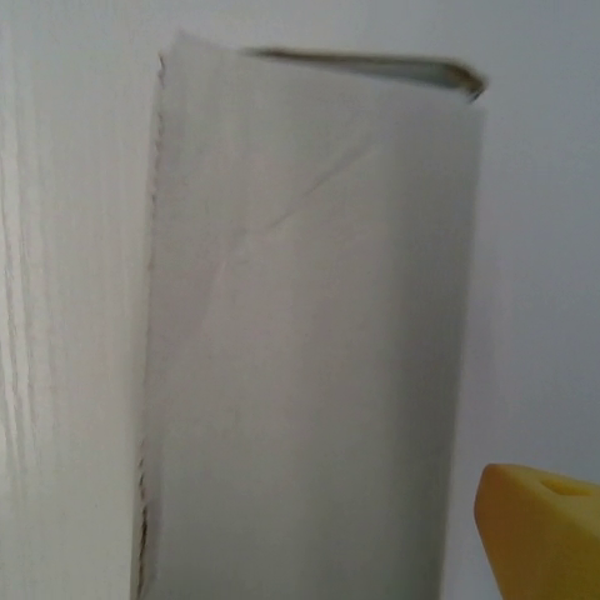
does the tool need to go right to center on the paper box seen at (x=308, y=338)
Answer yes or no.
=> yes
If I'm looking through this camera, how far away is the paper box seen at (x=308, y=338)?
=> 16.4 cm
